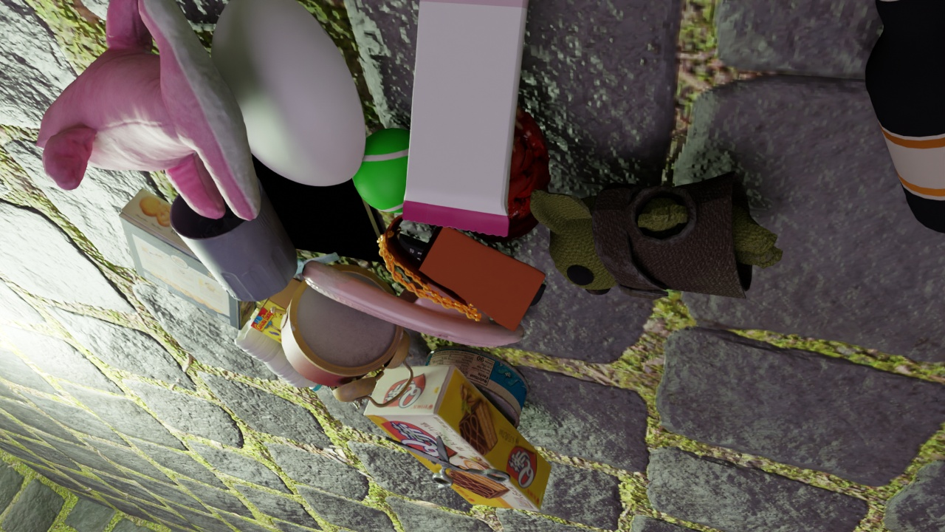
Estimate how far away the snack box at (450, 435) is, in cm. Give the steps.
Edge pixels: (387, 370), (536, 511)
Actual size ~ 23.9 cm
Size in the image = sqrt((536 - 387)**2 + (511 - 370)**2) = 205 px
Focal length ~ 680 px
Depth = focal length * actual size / size in the image = 680 * 23.9 / 205 = 79.3 cm
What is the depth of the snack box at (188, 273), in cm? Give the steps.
Edge pixels: (130, 200), (238, 328)
Actual size ~ 18.9 cm
Size in the image = sqrt((238 - 130)**2 + (328 - 200)**2) = 167 px
Depth = focal length * actual size / size in the image = 680 * 18.9 / 167 = 77.0 cm
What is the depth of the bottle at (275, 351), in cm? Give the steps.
Edge pixels: (240, 330), (314, 387)
Actual size ~ 12.6 cm
Size in the image = sqrt((314 - 240)**2 + (387 - 330)**2) = 93 px
Depth = focal length * actual size / size in the image = 680 * 12.6 / 93 = 92.1 cm
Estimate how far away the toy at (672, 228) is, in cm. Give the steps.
Edge pixels: (551, 258), (775, 236)
Actual size ~ 15.7 cm
Size in the image = sqrt((775 - 551)**2 + (258 - 236)**2) = 225 px
Depth = focal length * actual size / size in the image = 680 * 15.7 / 225 = 47.4 cm
